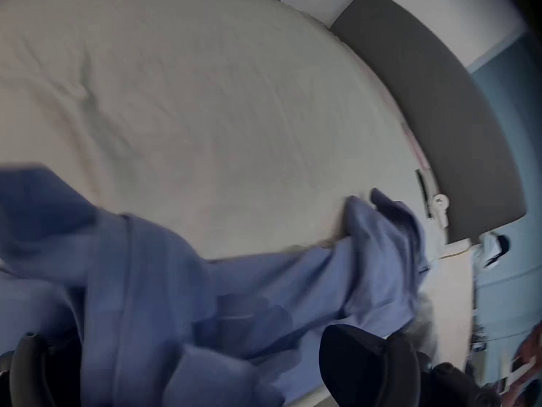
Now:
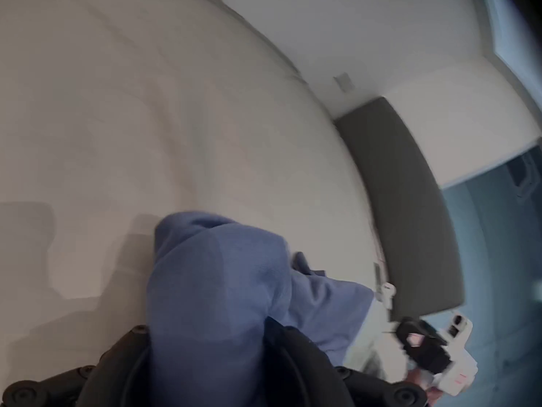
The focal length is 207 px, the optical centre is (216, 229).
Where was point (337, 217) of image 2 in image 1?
[314, 109]
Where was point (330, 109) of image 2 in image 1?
[319, 17]
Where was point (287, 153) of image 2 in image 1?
[177, 52]
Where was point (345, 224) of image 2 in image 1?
[339, 118]
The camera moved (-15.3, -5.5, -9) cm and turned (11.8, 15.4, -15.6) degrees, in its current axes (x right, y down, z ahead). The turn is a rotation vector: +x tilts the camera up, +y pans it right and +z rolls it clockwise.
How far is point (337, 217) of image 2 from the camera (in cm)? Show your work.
Same point in image 1: (314, 109)
Lens distortion: too large to triangulate
Estimated depth ≈ 38.4 cm
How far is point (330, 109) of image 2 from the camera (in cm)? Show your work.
Same point in image 1: (319, 17)
Lens distortion: too large to triangulate
Estimated depth ≈ 127.6 cm
